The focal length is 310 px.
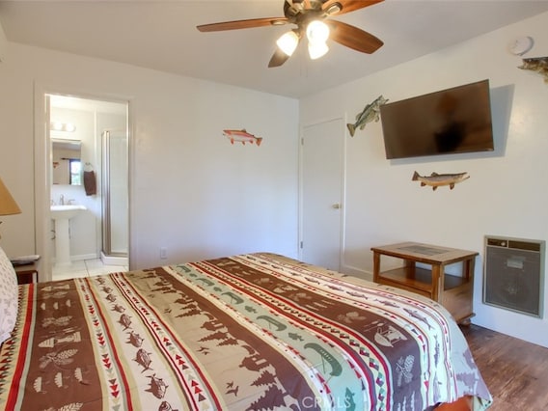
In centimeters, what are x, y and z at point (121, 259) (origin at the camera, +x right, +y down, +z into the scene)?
(-224, 78, 449)

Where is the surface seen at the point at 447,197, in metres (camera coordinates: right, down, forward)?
(1.58, -0.07, 2.93)

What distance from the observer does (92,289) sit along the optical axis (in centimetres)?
159

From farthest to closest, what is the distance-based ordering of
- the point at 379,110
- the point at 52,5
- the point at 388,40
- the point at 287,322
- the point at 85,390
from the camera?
the point at 379,110 → the point at 388,40 → the point at 52,5 → the point at 287,322 → the point at 85,390

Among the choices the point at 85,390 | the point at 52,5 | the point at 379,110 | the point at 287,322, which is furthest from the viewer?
the point at 379,110

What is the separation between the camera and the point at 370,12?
2.25 metres

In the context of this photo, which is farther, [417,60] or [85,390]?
[417,60]

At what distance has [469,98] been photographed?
2.58m

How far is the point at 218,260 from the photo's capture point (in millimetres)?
2276

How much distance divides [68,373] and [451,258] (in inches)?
99.6

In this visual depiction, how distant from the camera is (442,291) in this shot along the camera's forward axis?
2426mm

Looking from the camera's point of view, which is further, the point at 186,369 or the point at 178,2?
the point at 178,2

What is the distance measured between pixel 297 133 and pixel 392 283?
8.31 ft

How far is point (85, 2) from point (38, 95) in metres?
1.13

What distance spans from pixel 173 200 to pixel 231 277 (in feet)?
6.30

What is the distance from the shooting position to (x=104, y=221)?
477cm

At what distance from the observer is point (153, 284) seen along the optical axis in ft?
5.65

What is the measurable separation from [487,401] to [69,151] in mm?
5422

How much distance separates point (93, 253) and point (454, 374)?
5021 millimetres

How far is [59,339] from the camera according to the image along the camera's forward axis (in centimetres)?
105

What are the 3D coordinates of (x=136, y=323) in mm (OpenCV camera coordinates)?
(-530, 454, 1182)

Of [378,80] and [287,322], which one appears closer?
[287,322]

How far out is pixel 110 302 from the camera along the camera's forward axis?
1.41 m
